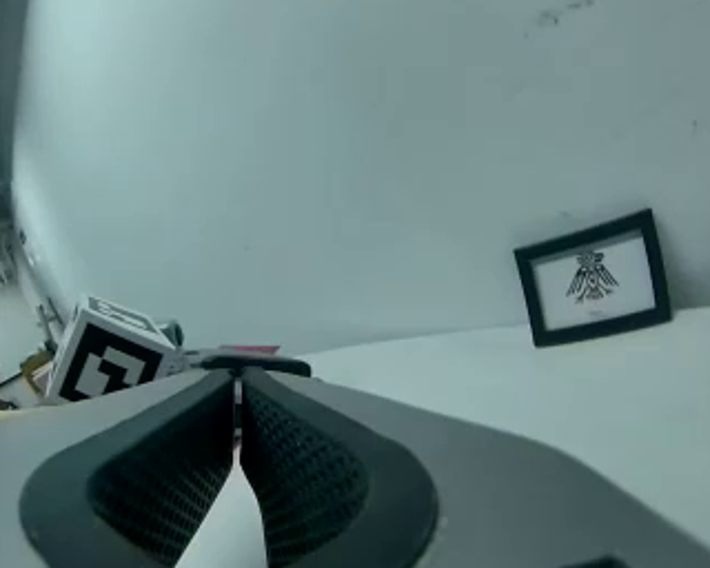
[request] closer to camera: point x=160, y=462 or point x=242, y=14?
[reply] Point x=160, y=462.
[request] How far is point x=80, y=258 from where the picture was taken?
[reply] 1325 millimeters.
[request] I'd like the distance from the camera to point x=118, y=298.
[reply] 1226 millimeters.
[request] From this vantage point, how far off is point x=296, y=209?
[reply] 527 millimeters.
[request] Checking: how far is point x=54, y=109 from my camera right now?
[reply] 788 millimeters.
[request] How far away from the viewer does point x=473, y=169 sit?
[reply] 383 millimeters.
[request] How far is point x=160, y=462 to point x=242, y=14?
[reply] 540 millimeters.
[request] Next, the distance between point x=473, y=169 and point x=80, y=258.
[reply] 1770 millimeters.
